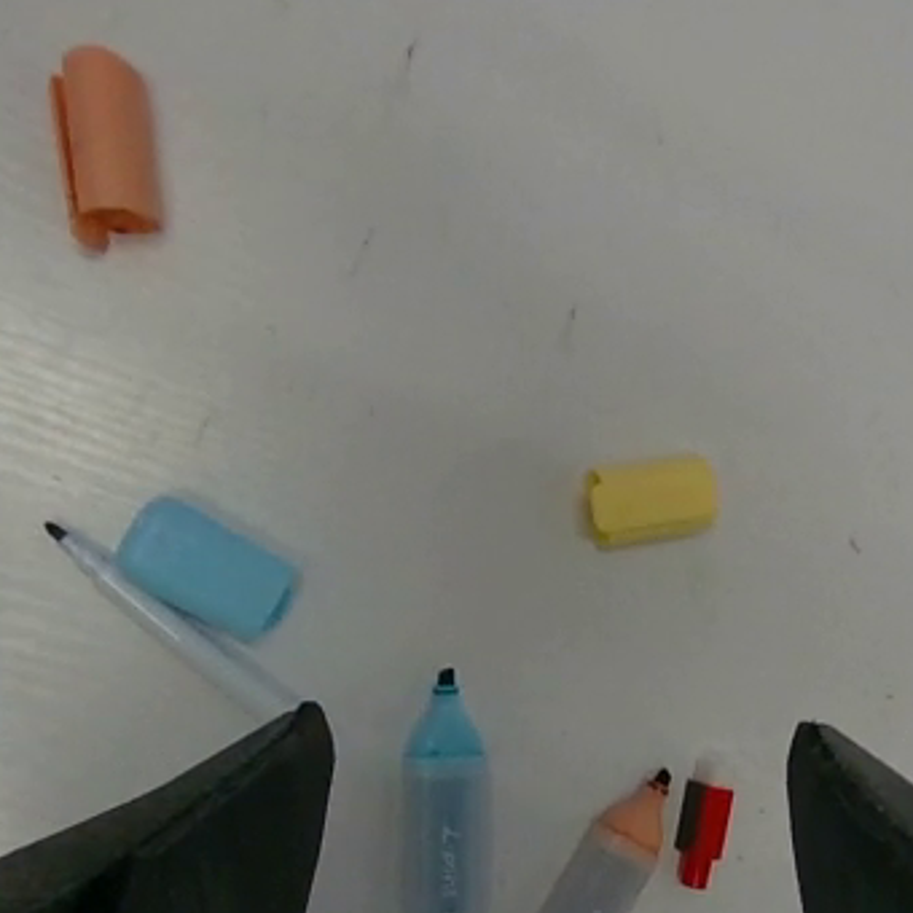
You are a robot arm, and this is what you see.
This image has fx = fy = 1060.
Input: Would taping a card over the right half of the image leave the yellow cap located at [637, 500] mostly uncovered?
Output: no
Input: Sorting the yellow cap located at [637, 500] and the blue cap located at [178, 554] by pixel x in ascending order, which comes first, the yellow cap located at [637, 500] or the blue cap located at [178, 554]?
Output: the blue cap
